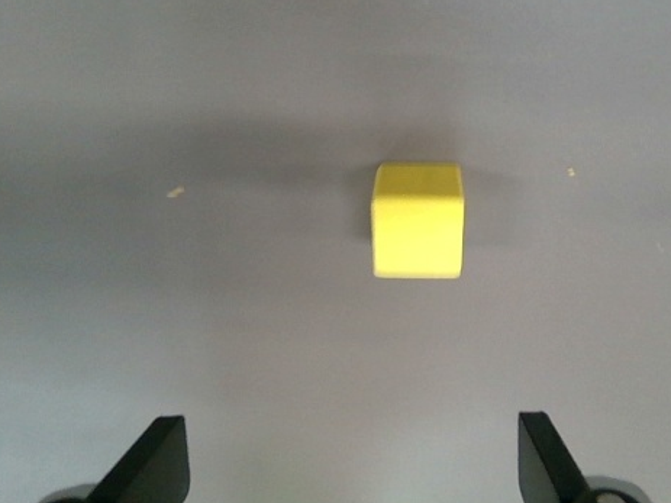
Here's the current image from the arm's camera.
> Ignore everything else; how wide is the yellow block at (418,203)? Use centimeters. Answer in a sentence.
The real width of the yellow block at (418,203) is roughly 4.9 centimeters.
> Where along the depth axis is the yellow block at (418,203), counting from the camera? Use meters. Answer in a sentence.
From the viewpoint of this photo, the yellow block at (418,203) is 0.300 meters away.
